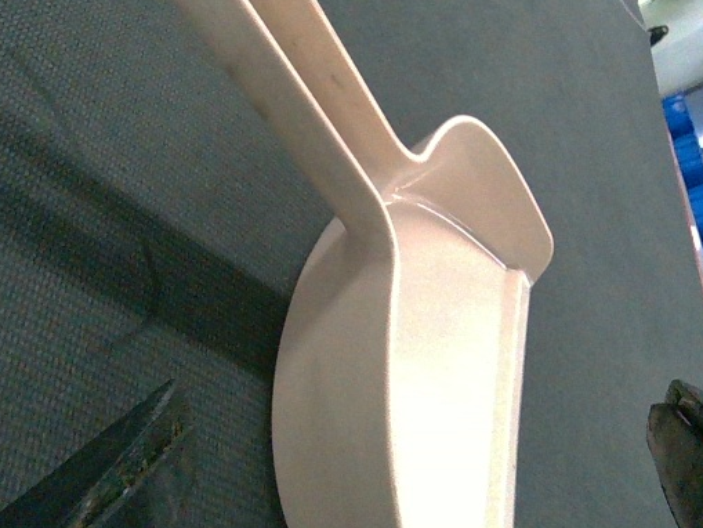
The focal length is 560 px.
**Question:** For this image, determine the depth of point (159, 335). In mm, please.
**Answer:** 170mm.

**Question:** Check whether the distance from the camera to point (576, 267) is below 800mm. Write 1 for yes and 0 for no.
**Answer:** 1

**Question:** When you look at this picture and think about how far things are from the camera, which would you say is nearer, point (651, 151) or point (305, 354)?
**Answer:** Point (305, 354).

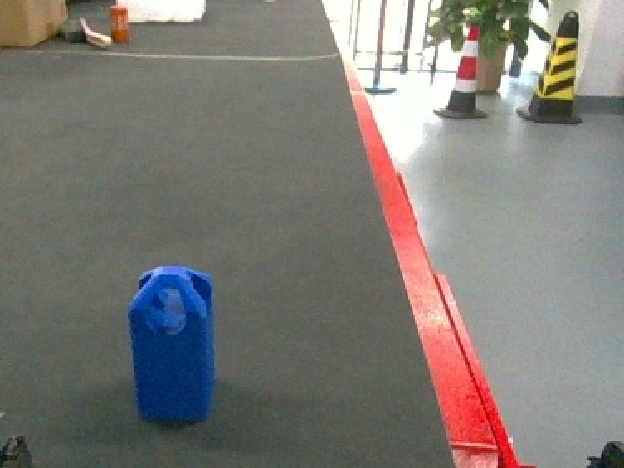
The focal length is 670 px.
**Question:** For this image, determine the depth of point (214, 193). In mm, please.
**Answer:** 786mm.

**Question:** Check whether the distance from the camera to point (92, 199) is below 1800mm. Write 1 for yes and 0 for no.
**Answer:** 1

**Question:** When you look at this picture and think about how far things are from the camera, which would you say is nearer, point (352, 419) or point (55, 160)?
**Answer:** Point (352, 419).

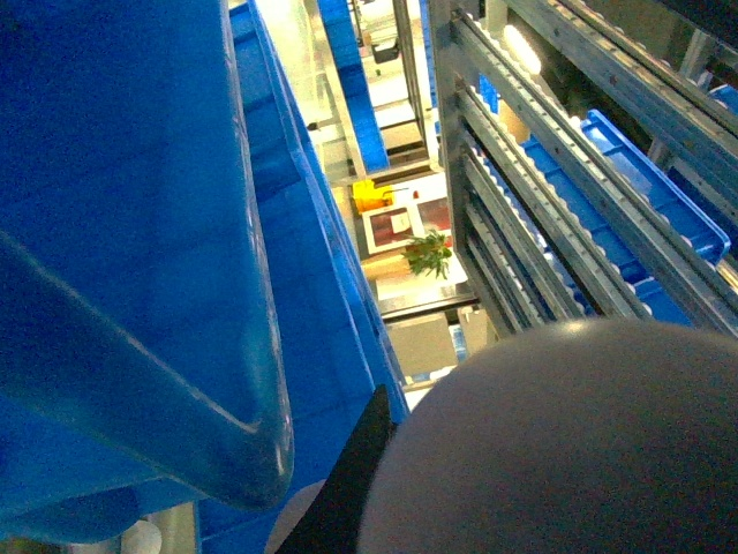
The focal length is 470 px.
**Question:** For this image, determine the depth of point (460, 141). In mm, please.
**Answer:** 1032mm.

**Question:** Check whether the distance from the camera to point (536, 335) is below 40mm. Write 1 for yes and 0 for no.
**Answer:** 0

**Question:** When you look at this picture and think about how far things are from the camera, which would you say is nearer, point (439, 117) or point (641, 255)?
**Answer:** Point (641, 255).

